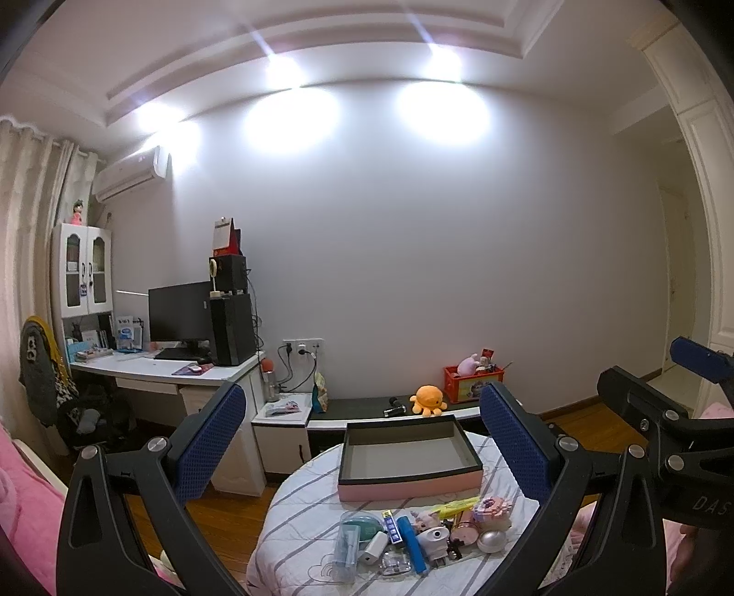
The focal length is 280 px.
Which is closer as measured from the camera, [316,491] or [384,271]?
[316,491]

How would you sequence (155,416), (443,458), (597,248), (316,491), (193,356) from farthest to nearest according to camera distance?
(155,416) → (597,248) → (193,356) → (443,458) → (316,491)

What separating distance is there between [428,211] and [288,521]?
1585 millimetres

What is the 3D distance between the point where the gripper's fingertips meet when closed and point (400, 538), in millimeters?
339

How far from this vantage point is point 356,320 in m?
1.604

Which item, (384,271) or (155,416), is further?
(155,416)

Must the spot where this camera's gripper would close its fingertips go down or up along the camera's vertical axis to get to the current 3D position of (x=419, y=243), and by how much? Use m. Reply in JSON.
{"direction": "up", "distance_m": 0.366}

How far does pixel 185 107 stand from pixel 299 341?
195.7 cm

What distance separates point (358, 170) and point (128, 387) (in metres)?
1.843

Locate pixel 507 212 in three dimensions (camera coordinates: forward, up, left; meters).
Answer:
(1.544, 0.564, -0.928)

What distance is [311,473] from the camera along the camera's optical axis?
1.700 ft

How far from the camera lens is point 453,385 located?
1.444 m

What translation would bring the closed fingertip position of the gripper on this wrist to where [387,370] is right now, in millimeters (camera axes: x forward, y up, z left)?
(1486, -367, -159)

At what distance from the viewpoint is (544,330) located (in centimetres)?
157.7

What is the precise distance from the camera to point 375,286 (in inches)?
62.61

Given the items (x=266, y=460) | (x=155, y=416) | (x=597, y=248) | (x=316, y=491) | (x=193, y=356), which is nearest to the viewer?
(x=316, y=491)

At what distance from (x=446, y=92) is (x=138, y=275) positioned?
2602mm

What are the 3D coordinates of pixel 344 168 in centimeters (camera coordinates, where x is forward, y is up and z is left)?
(155.8, 79.3, 9.3)

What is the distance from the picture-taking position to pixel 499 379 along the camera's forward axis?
1.405 meters

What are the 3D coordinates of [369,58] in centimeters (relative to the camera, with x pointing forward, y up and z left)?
(131.2, 156.1, -6.0)

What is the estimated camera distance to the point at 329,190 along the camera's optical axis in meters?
1.568

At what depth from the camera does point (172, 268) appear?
1.630 m

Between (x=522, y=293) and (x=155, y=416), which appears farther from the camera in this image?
(x=155, y=416)

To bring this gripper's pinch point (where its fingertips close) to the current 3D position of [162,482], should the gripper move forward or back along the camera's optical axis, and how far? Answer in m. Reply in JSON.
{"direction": "back", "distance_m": 0.082}

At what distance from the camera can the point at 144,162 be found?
4.708 feet

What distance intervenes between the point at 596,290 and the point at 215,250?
2.539 meters

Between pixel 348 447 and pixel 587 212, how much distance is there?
7.199 ft
